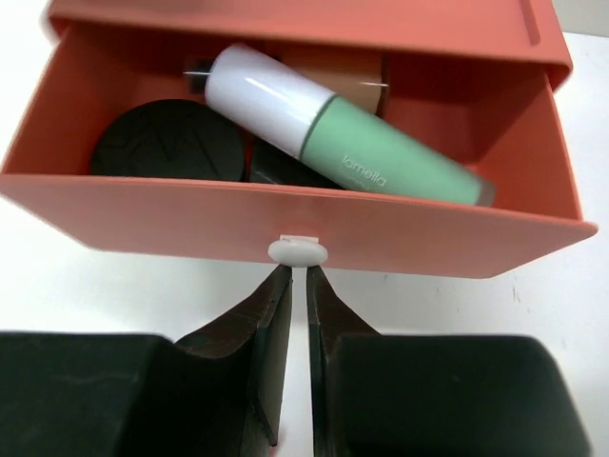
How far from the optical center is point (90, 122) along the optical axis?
0.145 meters

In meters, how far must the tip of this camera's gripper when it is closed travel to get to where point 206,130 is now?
0.069

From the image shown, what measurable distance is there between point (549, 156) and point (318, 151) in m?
0.087

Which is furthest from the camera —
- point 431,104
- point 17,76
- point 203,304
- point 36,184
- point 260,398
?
point 17,76

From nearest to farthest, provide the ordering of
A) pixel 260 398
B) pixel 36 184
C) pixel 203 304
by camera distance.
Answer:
pixel 260 398, pixel 36 184, pixel 203 304

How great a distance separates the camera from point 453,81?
0.201m

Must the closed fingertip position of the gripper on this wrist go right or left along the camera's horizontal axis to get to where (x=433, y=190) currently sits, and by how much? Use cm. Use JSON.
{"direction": "right", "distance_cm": 5.1}

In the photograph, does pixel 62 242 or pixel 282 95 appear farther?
pixel 62 242

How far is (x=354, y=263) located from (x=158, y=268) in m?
0.213

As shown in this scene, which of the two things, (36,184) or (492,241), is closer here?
(36,184)

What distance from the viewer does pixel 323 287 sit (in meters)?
0.115

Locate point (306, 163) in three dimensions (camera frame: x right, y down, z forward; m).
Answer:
(-0.002, -0.024, 0.146)

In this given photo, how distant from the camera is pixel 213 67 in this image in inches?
5.66

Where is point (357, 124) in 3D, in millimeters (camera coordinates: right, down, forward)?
(17, -38, 140)

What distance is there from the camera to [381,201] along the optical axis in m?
0.108

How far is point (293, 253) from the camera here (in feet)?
0.439

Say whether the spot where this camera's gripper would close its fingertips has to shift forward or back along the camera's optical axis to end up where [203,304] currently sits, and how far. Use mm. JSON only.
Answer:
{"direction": "forward", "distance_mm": 154}

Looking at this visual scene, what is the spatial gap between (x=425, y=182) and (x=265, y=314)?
3.16 inches

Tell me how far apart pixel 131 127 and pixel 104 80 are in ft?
0.076

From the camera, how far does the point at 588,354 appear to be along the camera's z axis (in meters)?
0.313

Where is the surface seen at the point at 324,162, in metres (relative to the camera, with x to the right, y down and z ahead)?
(0.004, -0.024, 0.143)

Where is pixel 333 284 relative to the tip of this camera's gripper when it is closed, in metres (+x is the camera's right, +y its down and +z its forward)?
(0.023, 0.031, 0.170)

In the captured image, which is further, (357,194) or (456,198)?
(456,198)

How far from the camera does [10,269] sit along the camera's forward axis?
0.301 metres

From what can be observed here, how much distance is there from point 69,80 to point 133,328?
0.213 meters

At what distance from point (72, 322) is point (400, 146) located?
286 millimetres

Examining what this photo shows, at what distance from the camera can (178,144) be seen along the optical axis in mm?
148
